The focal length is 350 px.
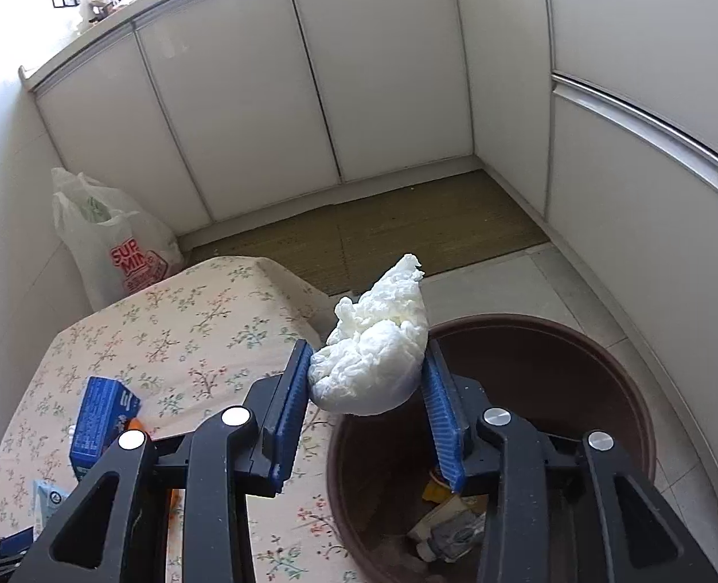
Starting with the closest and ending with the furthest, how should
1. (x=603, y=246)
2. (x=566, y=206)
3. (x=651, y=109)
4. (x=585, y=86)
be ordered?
(x=651, y=109)
(x=585, y=86)
(x=603, y=246)
(x=566, y=206)

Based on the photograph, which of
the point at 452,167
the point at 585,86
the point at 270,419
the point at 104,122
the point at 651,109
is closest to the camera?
the point at 270,419

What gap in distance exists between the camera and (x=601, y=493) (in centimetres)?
4.9

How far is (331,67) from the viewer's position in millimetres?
746

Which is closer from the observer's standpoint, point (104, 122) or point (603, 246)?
point (603, 246)

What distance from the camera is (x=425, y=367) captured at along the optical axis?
112 mm

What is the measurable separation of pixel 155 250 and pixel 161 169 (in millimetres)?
228

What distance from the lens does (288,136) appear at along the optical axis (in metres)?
0.857

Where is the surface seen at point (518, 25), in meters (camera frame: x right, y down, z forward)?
(0.303, -0.500, 0.480)

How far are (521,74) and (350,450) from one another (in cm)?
71.1

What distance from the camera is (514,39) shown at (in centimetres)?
51.7

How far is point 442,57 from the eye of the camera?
754mm

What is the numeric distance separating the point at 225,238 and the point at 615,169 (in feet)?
3.418

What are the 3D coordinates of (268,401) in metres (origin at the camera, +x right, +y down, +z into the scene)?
(-0.024, 0.030, 0.090)

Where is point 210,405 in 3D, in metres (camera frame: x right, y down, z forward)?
(-0.157, 0.123, 0.340)

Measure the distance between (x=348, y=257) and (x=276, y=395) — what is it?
79.0cm

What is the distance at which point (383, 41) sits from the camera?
2.340ft

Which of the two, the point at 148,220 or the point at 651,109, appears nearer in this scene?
the point at 651,109

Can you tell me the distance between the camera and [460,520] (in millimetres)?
351

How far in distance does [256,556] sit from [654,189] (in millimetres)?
601

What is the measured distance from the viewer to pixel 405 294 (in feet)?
0.408

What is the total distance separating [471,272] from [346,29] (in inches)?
25.80

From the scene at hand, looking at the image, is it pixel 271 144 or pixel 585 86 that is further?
pixel 271 144
